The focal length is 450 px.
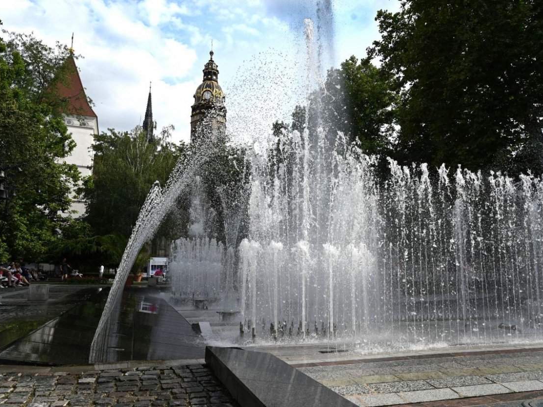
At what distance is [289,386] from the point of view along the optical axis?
10.7ft

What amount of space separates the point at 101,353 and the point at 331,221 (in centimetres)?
1094

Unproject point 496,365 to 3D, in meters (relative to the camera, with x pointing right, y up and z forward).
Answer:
(2.50, -1.80, 4.96)

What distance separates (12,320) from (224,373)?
6400 millimetres

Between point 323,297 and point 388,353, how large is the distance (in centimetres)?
549

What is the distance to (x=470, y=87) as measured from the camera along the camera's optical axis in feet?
48.8

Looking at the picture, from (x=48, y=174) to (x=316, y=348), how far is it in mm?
22473

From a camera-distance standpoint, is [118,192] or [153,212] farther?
[118,192]

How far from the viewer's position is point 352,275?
9822mm

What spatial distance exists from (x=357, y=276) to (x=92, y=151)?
44.0 m

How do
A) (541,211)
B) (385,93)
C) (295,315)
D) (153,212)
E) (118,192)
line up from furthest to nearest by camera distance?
(118,192) → (385,93) → (153,212) → (541,211) → (295,315)

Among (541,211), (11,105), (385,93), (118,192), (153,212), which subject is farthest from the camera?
(118,192)

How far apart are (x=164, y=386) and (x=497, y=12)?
1493cm

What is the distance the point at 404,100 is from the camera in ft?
64.2

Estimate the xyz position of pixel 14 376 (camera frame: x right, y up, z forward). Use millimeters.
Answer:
(-2600, -1759, 4491)

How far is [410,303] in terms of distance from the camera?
14.8 metres

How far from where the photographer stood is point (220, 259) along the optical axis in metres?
20.6

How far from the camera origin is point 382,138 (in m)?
26.4

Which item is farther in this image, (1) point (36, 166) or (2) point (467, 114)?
(1) point (36, 166)

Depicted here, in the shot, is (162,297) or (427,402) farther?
(162,297)

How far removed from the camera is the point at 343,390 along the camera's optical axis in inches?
155

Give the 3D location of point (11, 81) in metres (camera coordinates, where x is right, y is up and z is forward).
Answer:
(-16.28, 7.63, 27.80)

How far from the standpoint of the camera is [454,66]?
1468 cm
